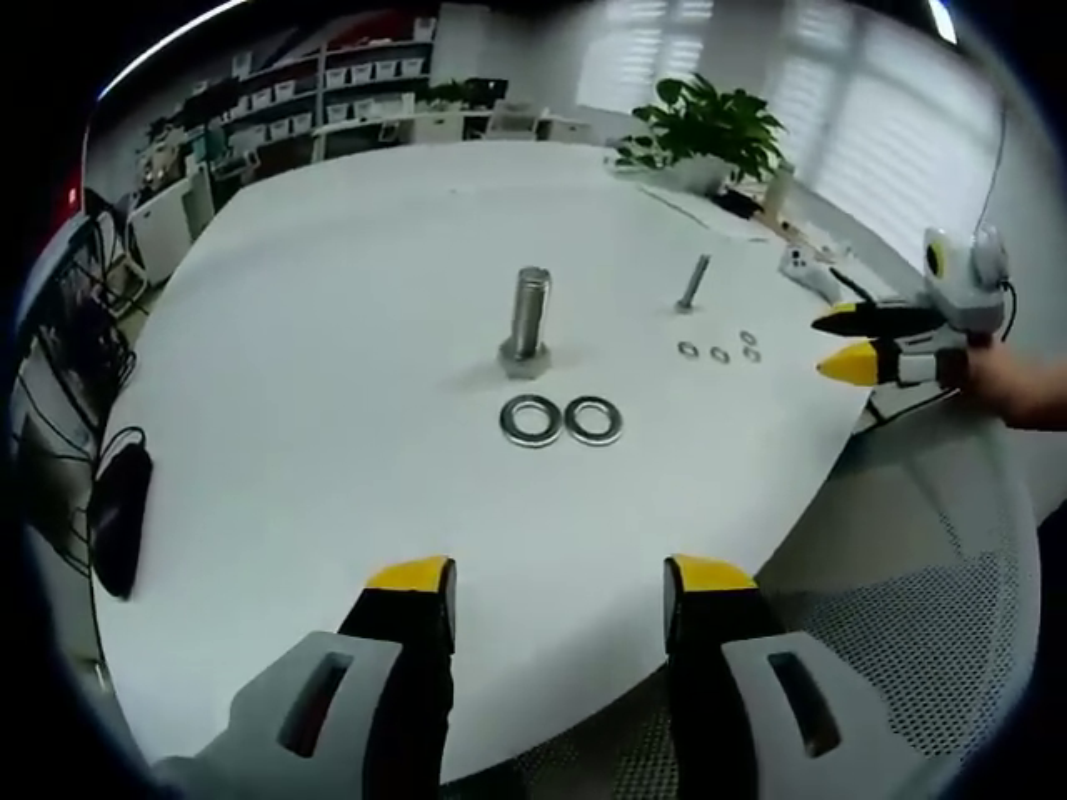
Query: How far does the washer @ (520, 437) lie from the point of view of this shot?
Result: 19.6 centimeters.
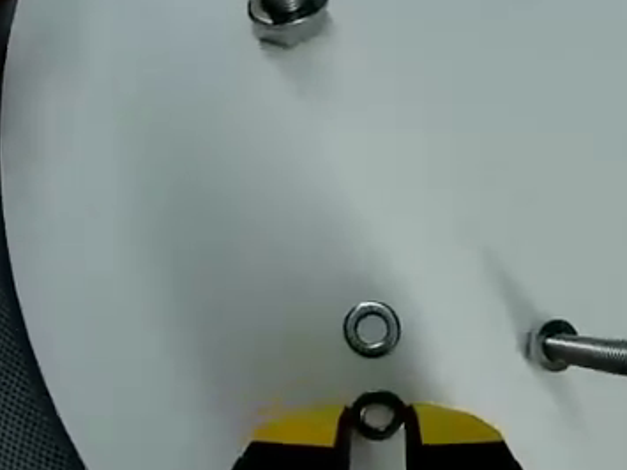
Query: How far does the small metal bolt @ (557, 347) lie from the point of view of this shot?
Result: 10.9 centimeters.
